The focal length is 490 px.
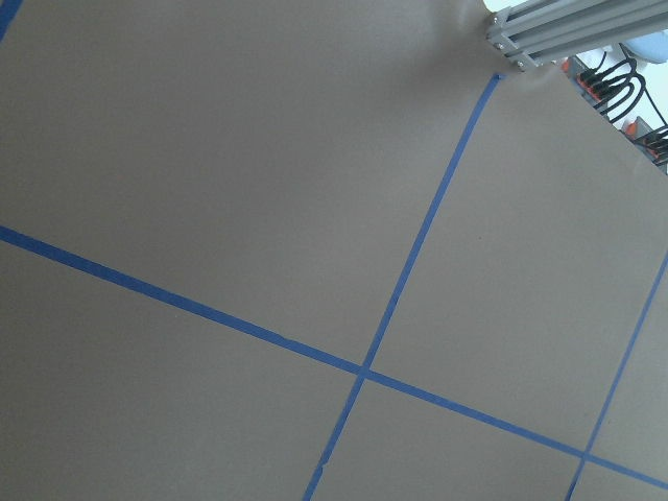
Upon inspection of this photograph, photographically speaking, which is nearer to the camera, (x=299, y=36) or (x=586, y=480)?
(x=299, y=36)

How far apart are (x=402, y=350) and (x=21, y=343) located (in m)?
0.35

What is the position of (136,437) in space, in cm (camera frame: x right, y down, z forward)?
(-16.9, 15.7, 41.4)

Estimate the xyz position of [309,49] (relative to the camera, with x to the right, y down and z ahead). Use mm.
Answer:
(-23, -183, 437)

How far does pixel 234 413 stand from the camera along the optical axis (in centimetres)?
44.8

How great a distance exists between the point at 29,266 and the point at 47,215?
0.134ft

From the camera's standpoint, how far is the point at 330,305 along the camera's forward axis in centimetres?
47.7

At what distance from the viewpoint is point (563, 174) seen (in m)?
0.59

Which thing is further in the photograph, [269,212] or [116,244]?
[269,212]

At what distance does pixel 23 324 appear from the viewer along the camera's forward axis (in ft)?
1.21

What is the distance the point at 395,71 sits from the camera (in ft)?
1.56

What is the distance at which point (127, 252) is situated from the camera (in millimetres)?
394

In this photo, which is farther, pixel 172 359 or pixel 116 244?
pixel 172 359

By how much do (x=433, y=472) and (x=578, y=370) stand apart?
0.25 meters

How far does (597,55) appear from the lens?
0.70 meters

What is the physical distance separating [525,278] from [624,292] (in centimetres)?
18.8

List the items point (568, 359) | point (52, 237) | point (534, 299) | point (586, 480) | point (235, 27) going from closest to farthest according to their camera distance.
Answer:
point (52, 237)
point (235, 27)
point (534, 299)
point (568, 359)
point (586, 480)

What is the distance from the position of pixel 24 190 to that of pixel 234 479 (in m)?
0.31

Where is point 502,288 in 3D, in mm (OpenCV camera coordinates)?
(197, 41, 569)

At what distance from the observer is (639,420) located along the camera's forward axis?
712mm

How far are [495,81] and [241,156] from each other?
29.3 centimetres

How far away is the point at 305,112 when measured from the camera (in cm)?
44.2

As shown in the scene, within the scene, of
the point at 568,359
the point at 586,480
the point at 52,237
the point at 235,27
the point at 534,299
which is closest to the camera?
the point at 52,237
